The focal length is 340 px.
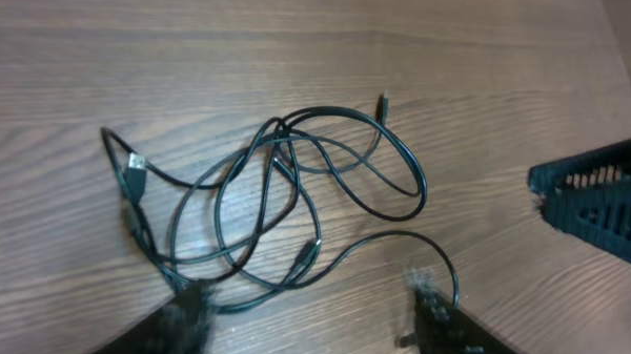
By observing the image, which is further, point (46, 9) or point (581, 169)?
point (46, 9)

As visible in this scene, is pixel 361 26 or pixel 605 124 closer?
pixel 361 26

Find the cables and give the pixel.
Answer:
(285, 155)

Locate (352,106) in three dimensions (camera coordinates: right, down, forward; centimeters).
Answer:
(4.5, -8.5, 41.1)

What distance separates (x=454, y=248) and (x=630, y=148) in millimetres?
234

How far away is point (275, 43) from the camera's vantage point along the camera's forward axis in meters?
0.386

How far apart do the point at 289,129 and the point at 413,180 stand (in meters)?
0.175

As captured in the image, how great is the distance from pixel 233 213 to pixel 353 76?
223mm

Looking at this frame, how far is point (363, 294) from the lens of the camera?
36.5 cm

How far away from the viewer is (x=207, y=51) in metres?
0.352

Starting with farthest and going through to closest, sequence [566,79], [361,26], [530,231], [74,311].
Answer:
[566,79] → [530,231] → [361,26] → [74,311]

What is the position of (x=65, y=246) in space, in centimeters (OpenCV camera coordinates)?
(-19.8, 5.5, 27.0)

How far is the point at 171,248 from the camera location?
0.292 m

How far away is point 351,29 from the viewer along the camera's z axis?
1.430 ft

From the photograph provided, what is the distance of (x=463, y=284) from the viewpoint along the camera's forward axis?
1.382ft

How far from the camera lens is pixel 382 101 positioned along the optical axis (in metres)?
0.431

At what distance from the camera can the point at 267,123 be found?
1.144 feet

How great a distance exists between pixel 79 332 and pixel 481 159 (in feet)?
1.621
